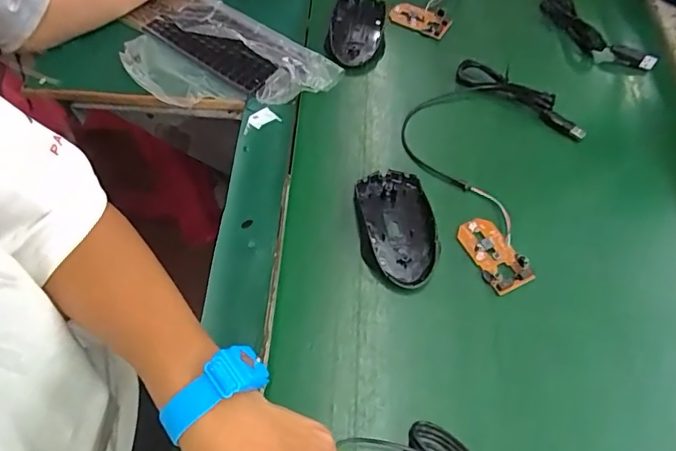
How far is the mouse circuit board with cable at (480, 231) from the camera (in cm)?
48.0
